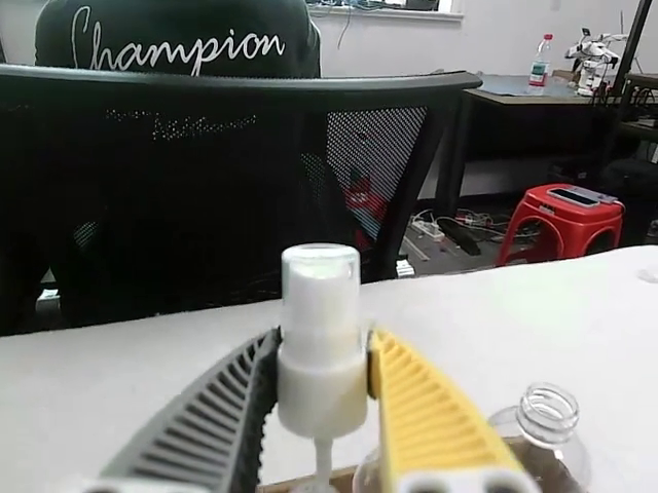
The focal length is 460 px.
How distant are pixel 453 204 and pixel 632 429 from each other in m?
1.965

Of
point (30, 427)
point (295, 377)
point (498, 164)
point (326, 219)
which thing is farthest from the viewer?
point (498, 164)

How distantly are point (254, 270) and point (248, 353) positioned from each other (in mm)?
472

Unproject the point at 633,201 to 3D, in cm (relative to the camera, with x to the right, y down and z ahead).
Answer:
(102.6, -15.6, 156.9)

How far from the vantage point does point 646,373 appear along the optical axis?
0.335 meters

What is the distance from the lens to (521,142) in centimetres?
219.2

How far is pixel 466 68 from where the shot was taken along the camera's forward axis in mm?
2116

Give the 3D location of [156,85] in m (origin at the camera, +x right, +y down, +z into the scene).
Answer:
(-0.132, -0.124, 0.356)

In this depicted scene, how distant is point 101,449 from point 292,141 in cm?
30.7

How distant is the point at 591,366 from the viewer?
33.9cm

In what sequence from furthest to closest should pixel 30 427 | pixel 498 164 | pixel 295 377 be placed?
pixel 498 164 > pixel 30 427 > pixel 295 377

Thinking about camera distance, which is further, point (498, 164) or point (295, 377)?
point (498, 164)

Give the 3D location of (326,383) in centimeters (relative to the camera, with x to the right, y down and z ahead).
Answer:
(-0.1, 3.3, 11.4)

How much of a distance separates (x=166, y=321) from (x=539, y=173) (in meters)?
2.432

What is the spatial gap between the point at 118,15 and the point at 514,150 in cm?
194.8

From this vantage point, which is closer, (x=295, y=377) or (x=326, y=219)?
(x=295, y=377)

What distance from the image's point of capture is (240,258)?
559 millimetres

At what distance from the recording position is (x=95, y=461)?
25.4 centimetres

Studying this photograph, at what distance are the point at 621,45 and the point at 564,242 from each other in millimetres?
1029

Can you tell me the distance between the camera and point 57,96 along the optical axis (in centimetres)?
35.6

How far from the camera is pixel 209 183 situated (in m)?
0.470

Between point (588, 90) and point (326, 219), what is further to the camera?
point (588, 90)

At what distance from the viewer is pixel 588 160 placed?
6.799 feet
